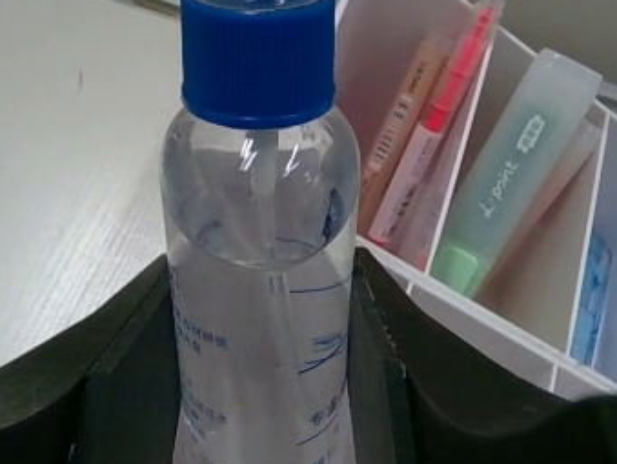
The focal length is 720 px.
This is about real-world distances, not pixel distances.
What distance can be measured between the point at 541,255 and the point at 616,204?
65mm

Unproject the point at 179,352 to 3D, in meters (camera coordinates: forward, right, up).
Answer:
(0.130, -0.023, -0.021)

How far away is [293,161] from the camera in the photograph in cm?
10.7

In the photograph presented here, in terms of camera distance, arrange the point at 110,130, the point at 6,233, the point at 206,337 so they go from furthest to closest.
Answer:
the point at 110,130 → the point at 6,233 → the point at 206,337

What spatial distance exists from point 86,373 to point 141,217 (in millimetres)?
240

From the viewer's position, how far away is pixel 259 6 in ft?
0.313

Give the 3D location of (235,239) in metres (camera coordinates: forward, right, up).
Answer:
(0.110, -0.011, -0.001)

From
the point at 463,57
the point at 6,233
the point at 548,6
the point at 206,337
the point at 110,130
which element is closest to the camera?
the point at 206,337

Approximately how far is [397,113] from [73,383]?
0.185m

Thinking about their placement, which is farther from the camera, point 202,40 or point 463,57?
point 463,57

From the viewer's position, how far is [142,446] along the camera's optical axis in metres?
0.102

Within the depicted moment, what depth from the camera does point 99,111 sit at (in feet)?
1.107

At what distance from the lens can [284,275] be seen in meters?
0.115

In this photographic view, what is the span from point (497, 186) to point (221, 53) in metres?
0.167

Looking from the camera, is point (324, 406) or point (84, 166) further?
point (84, 166)

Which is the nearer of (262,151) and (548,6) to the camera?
(262,151)

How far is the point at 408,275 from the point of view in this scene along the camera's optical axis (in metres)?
0.196

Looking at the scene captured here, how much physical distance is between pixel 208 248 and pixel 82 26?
0.930 ft

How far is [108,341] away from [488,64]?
185 millimetres

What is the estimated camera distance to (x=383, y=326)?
10.2 centimetres

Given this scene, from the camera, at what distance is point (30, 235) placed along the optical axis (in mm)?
311

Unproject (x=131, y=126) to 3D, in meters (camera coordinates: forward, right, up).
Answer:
(0.336, -0.084, 0.050)

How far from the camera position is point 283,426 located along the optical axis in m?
0.132
